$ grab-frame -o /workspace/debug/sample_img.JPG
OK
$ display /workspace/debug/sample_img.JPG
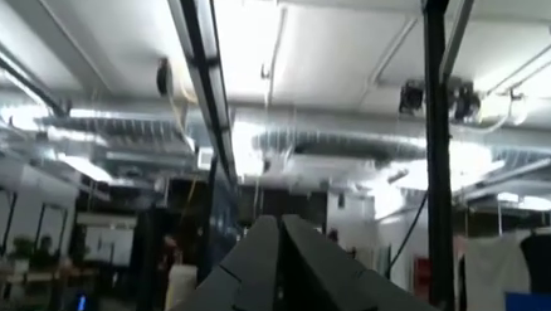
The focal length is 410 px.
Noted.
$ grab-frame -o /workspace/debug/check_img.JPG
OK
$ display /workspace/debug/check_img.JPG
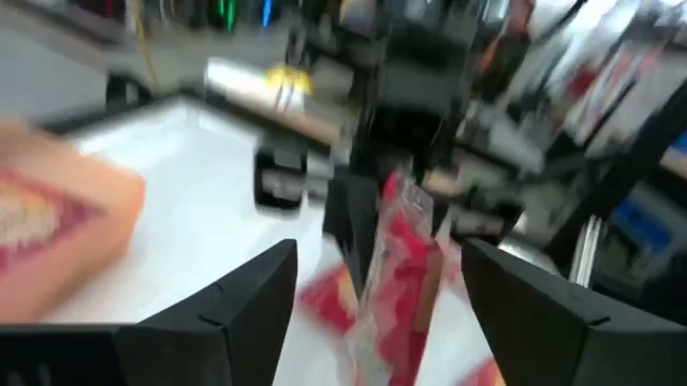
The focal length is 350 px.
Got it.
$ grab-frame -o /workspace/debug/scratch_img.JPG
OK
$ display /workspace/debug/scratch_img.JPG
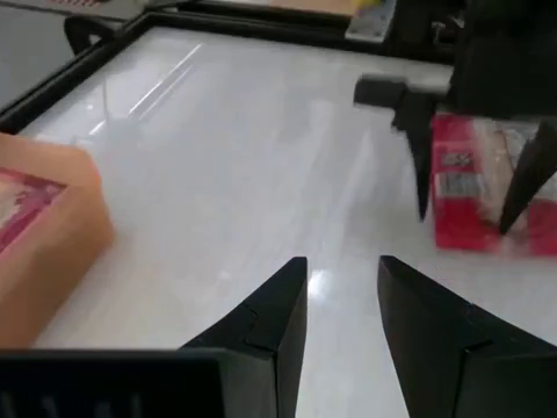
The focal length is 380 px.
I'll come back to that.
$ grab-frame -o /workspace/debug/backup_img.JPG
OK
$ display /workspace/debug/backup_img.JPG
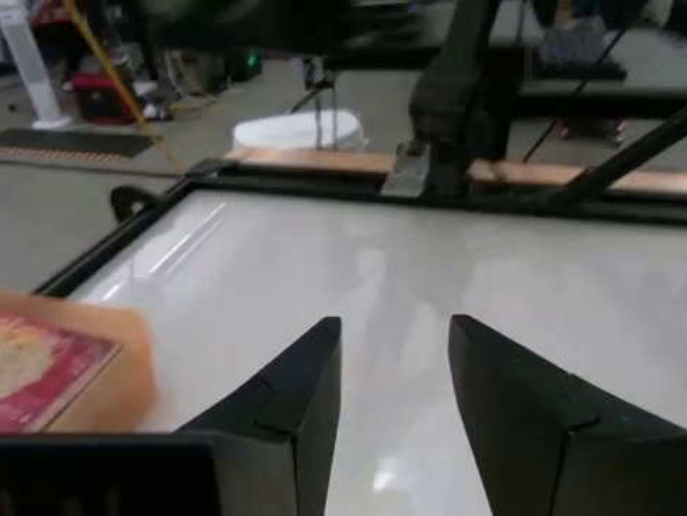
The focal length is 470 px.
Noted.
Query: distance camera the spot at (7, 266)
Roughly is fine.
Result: about 2.2 metres
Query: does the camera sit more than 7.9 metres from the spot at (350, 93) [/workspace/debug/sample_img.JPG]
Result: no
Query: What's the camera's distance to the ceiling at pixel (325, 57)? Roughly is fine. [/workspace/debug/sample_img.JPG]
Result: about 3.6 metres
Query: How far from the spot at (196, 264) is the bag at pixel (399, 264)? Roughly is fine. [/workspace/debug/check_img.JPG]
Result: about 0.3 metres
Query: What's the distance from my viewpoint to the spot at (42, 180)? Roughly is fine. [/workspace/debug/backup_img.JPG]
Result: about 3.0 metres
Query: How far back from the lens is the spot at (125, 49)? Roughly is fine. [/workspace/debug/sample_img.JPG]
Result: about 3.6 metres
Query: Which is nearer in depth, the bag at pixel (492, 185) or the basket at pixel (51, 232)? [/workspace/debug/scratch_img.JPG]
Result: the basket
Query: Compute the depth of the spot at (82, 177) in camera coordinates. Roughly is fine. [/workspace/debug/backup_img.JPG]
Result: about 3.0 metres
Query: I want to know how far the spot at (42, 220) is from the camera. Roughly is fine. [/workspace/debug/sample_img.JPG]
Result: about 4.8 metres
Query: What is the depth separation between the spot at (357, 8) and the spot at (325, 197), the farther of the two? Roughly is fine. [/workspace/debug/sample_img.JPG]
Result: about 2.7 metres
